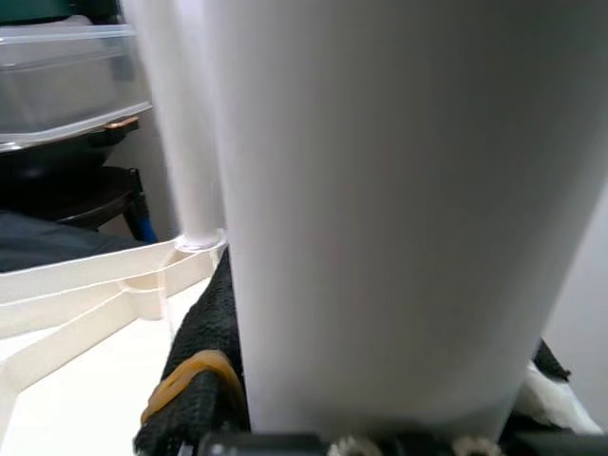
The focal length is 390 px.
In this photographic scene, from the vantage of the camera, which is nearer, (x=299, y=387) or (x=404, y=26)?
(x=404, y=26)

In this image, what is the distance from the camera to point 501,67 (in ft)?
0.142

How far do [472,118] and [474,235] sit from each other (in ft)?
0.052

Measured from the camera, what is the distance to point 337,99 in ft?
0.153

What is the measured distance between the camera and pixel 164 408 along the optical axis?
6.8 centimetres

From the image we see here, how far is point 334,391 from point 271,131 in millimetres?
45

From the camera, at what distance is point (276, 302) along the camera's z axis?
6.2 centimetres

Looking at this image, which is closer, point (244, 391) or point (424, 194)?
point (424, 194)

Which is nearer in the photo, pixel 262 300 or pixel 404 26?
pixel 404 26

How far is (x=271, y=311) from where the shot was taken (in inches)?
2.51

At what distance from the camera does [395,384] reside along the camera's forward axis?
0.208ft

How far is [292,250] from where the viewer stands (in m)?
0.057

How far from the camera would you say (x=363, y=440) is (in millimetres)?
68

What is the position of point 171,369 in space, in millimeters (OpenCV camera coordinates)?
(-24, 26, 70)

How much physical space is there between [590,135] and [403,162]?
0.080ft

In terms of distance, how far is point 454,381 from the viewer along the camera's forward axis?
6.3 cm

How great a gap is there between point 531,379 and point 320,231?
0.051 metres

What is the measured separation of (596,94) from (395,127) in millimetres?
24

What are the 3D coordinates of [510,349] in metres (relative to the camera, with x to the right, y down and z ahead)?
(0.034, 0.021, 0.063)

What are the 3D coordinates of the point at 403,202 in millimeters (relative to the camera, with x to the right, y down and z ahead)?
(13, -3, 51)
